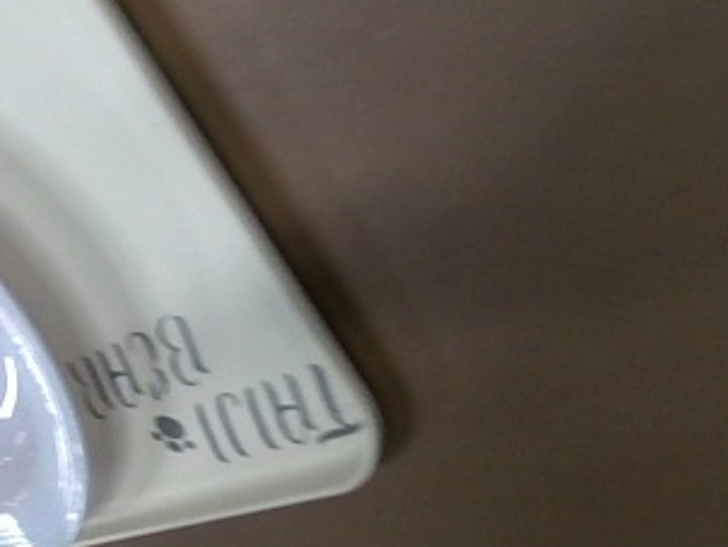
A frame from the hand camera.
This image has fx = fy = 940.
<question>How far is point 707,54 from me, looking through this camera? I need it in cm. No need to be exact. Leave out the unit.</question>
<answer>23</answer>
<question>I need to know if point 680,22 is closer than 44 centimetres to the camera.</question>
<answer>Yes.</answer>
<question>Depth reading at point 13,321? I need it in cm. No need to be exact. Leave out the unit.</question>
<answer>36</answer>
